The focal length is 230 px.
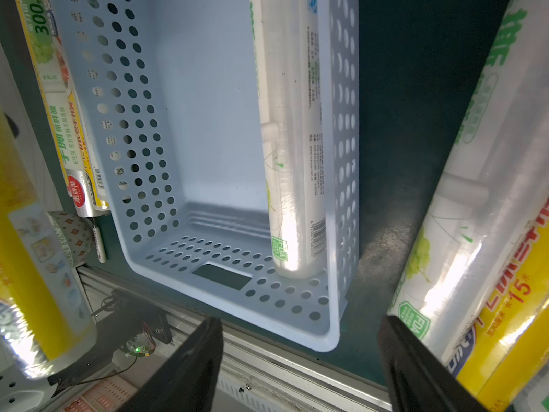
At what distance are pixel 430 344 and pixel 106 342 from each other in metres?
0.512

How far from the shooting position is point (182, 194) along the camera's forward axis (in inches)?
12.68

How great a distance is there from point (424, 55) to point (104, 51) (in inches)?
11.09

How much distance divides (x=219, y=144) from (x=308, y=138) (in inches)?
5.49

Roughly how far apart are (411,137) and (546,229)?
0.088 metres

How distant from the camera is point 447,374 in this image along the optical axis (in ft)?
0.206

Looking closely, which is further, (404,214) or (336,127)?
(404,214)

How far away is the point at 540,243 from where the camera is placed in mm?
111

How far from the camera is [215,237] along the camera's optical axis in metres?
0.279

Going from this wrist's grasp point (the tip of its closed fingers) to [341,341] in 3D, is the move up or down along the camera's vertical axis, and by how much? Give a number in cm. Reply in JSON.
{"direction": "down", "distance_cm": 8.6}

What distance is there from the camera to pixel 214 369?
3.63 inches

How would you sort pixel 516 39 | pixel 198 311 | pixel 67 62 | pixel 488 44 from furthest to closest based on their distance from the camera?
1. pixel 198 311
2. pixel 67 62
3. pixel 488 44
4. pixel 516 39

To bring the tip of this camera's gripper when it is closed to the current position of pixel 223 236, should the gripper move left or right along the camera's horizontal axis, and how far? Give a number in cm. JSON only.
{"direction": "left", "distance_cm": 7.2}

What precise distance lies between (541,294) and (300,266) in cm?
14.1

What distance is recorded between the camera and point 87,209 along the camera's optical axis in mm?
414

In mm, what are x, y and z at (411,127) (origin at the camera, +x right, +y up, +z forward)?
(99, 53, 158)

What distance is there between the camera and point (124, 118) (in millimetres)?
256

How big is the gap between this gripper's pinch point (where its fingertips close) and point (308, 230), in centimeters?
8.5

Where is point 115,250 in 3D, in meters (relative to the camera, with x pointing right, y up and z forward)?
(-0.327, -0.086, 0.507)

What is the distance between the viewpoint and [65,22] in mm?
214

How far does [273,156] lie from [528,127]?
0.136 m

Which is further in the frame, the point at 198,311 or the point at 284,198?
the point at 198,311

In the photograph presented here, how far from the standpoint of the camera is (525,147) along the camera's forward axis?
3.82 inches

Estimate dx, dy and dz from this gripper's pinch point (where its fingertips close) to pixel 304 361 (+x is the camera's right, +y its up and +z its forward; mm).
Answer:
(26, -128, 190)

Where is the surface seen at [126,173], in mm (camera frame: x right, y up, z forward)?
(-161, 34, 266)

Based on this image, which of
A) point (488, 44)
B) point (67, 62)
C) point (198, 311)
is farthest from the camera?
point (198, 311)

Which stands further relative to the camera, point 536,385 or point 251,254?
point 251,254
